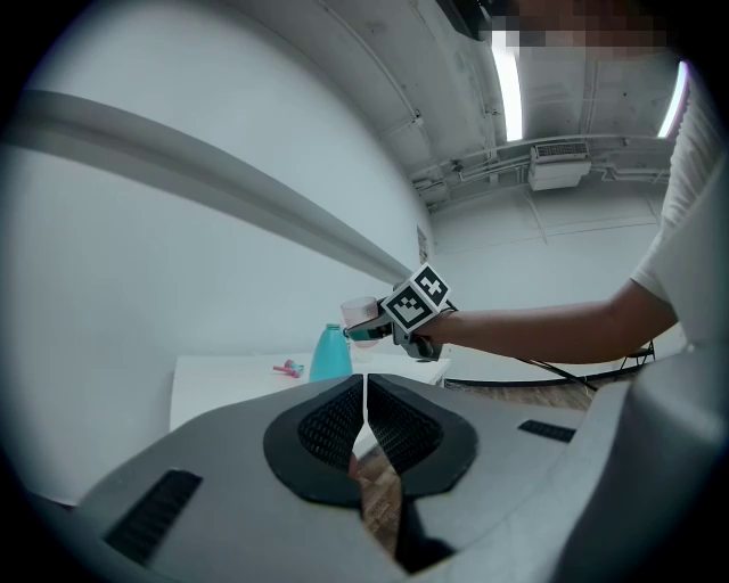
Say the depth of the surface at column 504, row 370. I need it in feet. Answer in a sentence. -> Its depth is about 6.0 ft.
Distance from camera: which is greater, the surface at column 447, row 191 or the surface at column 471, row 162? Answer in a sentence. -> The more distant is the surface at column 447, row 191.
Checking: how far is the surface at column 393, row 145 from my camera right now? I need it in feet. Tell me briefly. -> Maybe 5.6 ft.
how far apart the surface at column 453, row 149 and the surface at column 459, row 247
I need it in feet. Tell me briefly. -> Just about 4.7 ft.
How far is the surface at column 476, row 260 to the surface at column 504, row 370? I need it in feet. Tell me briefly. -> approx 5.3 ft
